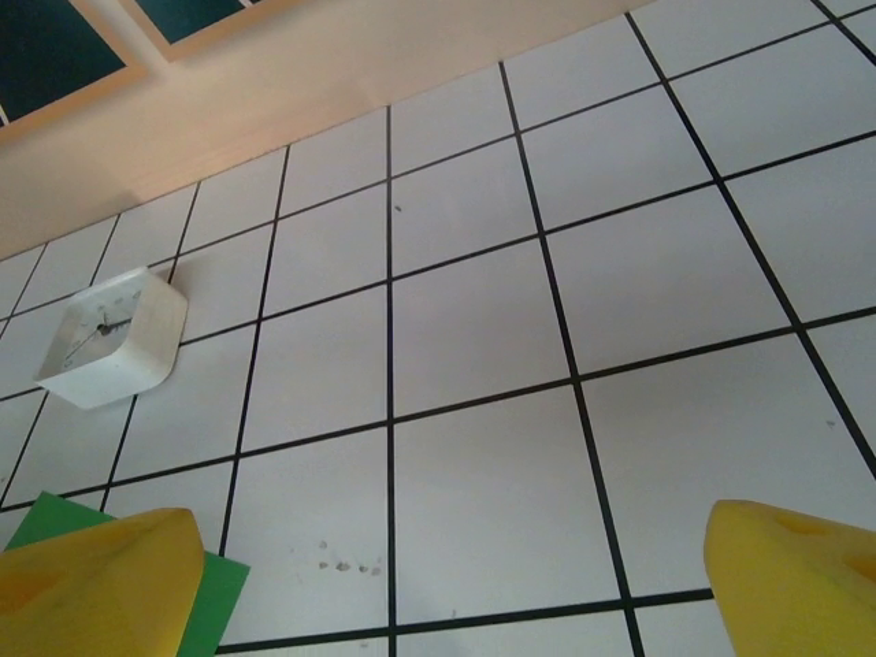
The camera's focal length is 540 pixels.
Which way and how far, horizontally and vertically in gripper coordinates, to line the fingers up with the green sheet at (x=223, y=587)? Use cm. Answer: left 11.2 centimeters and down 16.7 centimeters
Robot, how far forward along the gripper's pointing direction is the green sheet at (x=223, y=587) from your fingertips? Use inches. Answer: 4.7 inches
